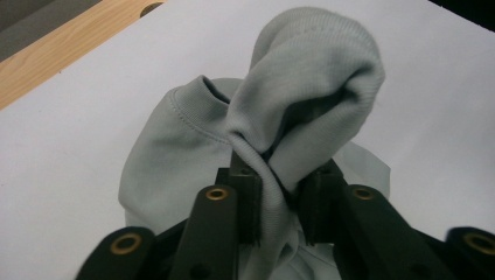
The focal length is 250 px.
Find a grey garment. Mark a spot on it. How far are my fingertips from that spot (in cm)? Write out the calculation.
Where the fingertips would meet: pixel (269, 157), depth ≈ 11.4 cm
Grey garment: pixel (301, 103), depth ≈ 8.3 cm
Ahead = object depth - fingertip depth = 8.3 - 11.4 = -3.1 cm
Right of the fingertips ≈ 0.8 cm
Down from the fingertips ≈ -2.0 cm
Distance = √(ahead² + right² + down²) = √((-3.1)² + 0.8² + (-2.0)²) = 3.8 cm
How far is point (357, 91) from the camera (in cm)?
7.2
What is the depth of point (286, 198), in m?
0.09
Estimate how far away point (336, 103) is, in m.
0.08
